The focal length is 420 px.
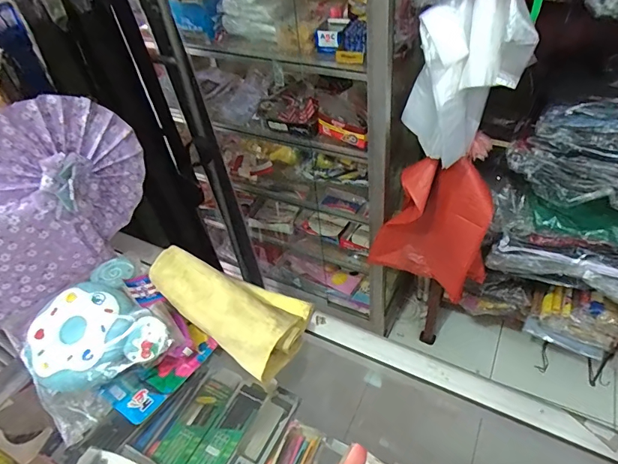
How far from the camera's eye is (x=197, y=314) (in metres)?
0.433

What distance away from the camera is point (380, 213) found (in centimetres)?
109.0

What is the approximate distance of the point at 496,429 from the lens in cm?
129.5

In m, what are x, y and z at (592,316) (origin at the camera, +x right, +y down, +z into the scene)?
(0.820, 0.244, 1.139)

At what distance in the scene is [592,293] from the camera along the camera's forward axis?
1.160 metres

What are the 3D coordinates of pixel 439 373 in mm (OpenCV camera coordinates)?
(129, 140, 404)

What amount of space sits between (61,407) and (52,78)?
0.811 meters

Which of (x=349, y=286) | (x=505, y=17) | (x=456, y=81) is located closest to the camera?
(x=505, y=17)

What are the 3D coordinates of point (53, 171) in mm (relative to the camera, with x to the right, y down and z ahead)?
(-242, -58, 423)

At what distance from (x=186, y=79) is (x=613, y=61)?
0.952m

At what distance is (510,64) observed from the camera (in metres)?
0.674

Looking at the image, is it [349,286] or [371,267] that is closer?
[371,267]

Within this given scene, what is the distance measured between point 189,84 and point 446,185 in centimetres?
64.6

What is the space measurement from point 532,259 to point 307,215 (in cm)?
75.8

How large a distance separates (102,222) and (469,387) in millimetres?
447

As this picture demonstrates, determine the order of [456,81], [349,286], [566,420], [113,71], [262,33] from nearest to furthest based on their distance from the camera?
1. [566,420]
2. [456,81]
3. [113,71]
4. [262,33]
5. [349,286]

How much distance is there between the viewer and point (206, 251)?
1.373 metres

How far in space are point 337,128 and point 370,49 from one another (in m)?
0.278

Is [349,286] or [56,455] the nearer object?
[56,455]

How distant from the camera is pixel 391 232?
1.124 metres

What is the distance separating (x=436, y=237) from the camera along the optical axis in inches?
43.35

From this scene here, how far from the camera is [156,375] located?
436 millimetres

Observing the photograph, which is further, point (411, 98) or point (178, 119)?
point (178, 119)
